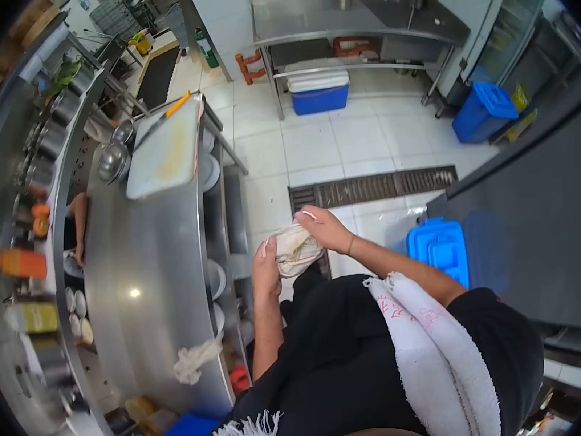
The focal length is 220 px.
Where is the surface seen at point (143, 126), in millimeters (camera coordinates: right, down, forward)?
(-674, -416, 794)

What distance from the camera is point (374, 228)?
143.3 cm

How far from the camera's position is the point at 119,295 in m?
0.696

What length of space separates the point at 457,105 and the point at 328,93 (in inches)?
44.85

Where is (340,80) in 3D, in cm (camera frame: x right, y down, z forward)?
(33.7, -93.6, 128.8)

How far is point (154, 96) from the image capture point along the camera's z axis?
1974 mm

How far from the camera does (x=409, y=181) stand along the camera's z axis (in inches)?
58.66

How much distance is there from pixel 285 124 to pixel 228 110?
1.937ft

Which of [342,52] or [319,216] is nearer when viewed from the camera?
[319,216]

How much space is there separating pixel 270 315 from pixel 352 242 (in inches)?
9.26

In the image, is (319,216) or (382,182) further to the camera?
(382,182)

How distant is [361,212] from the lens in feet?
4.860

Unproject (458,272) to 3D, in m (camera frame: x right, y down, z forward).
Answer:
(0.759, 0.246, 0.778)

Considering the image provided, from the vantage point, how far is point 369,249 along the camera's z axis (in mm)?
434

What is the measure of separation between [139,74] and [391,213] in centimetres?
364.0

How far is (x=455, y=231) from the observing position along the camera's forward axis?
833 millimetres

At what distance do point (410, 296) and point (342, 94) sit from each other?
161.9 centimetres

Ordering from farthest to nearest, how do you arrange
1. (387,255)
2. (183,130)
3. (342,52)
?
1. (342,52)
2. (183,130)
3. (387,255)

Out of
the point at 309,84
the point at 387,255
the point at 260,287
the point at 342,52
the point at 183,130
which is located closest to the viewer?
the point at 387,255

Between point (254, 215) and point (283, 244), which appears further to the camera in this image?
point (254, 215)

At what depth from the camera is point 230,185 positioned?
1312 mm

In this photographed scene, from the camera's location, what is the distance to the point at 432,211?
1111 millimetres

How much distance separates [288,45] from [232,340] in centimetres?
209.8
